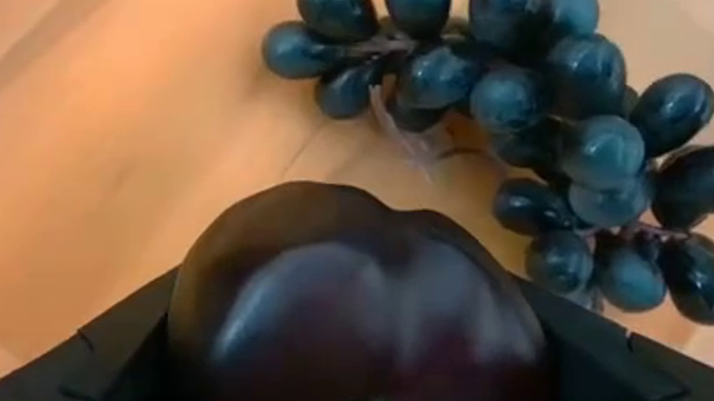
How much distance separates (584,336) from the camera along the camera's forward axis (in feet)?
0.259

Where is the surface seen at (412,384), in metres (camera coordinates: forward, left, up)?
(0.070, -0.006, -0.022)

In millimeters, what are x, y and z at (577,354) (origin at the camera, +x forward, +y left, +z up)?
(75, -27, -19)

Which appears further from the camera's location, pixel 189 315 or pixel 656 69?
pixel 656 69

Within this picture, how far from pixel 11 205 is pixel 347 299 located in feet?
0.397

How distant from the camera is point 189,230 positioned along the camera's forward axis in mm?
163

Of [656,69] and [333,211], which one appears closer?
[333,211]

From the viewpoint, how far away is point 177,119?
0.532 feet

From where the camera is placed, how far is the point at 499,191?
0.182 m

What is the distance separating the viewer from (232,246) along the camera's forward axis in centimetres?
7.6

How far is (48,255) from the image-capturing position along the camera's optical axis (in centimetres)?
15.0

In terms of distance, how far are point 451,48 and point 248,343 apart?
105 mm

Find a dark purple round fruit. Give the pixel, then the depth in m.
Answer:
(361, 336), 0.070 m

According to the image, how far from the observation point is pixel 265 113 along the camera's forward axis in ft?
0.562

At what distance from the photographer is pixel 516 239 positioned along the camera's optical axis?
7.79 inches

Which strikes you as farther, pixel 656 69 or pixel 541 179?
pixel 656 69

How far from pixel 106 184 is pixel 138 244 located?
19mm

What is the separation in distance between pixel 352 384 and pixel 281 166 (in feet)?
0.363
